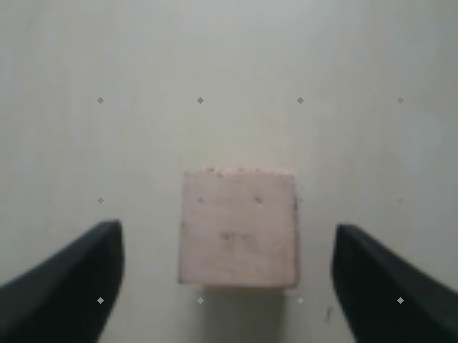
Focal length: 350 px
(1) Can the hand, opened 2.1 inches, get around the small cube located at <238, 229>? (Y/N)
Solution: Y
